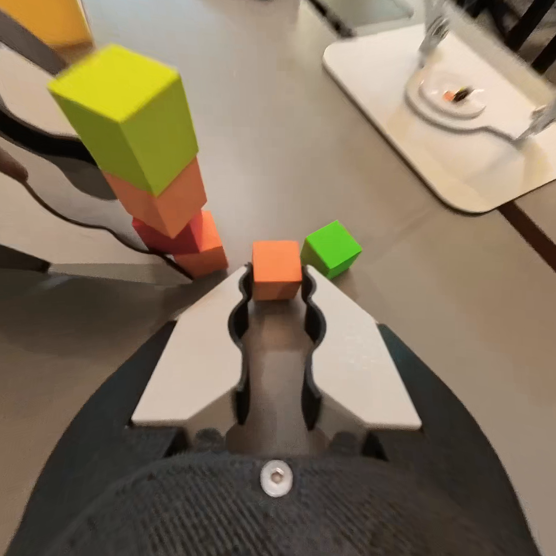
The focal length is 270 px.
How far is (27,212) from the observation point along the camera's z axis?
10.3cm

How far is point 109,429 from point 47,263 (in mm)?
80

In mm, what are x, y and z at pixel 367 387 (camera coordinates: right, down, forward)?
(24, 29, 70)

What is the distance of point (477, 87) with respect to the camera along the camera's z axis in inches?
10.82

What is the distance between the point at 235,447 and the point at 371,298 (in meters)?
0.119

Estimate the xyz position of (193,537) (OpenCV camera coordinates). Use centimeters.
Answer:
(-1.3, 4.1, 4.1)

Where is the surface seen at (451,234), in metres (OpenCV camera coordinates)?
(0.131, -0.032, 0.205)

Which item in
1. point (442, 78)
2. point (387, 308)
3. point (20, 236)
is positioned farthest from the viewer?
point (442, 78)

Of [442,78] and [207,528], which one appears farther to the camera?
[442,78]

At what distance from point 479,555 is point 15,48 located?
0.644 feet

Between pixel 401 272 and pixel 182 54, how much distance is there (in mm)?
283

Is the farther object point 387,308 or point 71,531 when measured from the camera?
point 387,308

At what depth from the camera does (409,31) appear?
31.2cm

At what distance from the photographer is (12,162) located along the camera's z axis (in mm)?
144

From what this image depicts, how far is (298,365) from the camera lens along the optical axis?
15.5cm

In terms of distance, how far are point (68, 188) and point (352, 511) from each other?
0.240m

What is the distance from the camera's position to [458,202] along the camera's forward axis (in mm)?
214

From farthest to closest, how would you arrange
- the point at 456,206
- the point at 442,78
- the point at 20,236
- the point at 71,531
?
the point at 442,78, the point at 456,206, the point at 20,236, the point at 71,531

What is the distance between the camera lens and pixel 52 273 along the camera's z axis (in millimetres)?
166

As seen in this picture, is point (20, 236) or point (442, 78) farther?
point (442, 78)

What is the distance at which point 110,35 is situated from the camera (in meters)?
0.269

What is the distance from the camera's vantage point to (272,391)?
0.148 metres

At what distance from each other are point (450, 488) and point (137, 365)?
0.260 feet
